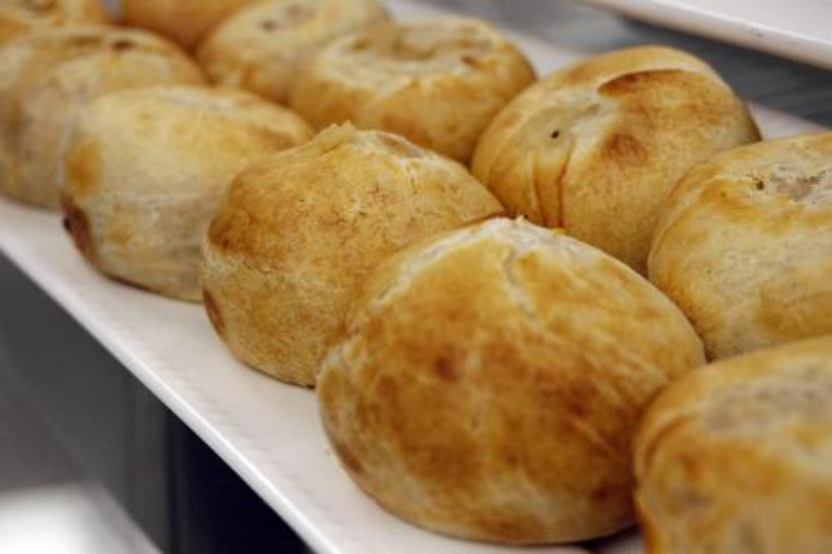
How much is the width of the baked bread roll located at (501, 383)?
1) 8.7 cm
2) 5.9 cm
1
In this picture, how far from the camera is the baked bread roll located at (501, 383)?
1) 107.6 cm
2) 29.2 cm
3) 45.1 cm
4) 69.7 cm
3
